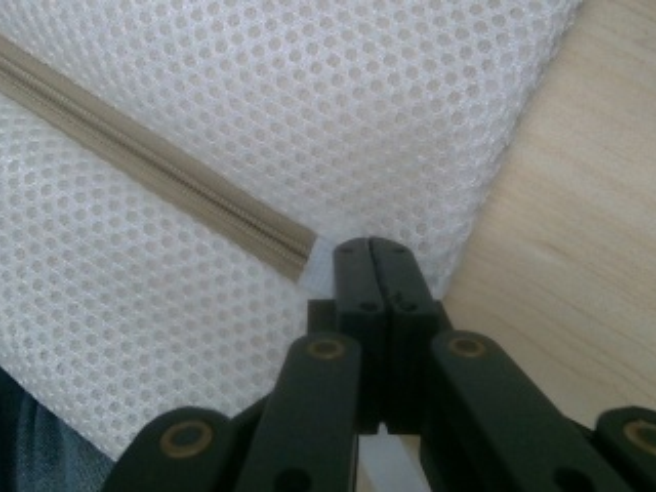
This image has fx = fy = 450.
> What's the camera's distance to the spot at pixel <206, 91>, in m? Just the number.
0.10
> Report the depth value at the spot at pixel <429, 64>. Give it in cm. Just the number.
9
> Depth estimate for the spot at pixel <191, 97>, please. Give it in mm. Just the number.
99
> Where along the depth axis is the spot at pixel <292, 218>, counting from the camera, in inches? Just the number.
4
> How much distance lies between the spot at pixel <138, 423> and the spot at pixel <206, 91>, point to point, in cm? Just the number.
8
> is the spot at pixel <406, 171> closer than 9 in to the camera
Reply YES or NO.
YES
